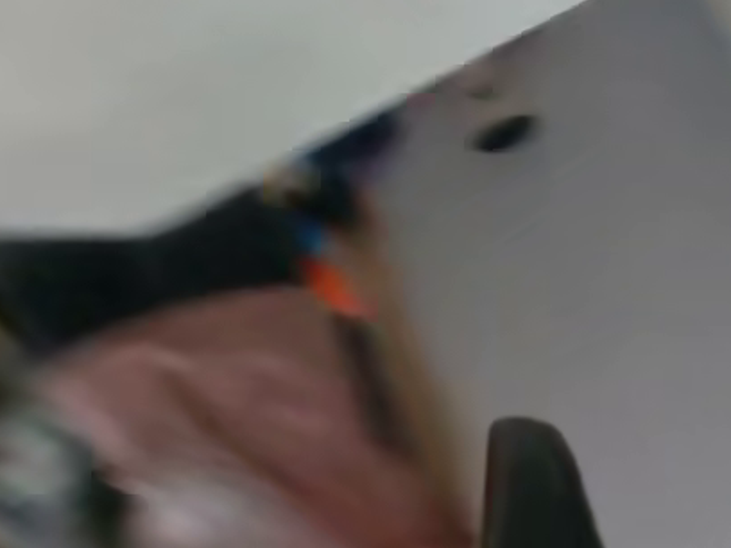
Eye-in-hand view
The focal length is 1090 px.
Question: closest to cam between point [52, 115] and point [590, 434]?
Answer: point [52, 115]

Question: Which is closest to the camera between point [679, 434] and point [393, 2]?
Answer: point [393, 2]

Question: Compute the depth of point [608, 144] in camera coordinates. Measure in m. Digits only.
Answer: 1.46

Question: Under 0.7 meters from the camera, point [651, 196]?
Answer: No

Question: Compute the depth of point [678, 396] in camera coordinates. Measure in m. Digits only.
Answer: 1.43

